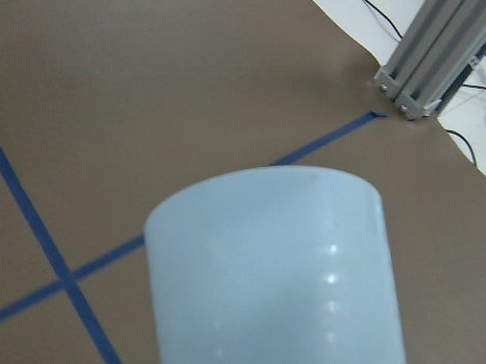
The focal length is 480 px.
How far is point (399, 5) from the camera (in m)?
0.804
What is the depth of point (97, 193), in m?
0.411
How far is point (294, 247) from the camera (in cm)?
13.0
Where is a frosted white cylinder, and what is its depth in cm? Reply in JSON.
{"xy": [270, 266], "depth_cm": 12.7}
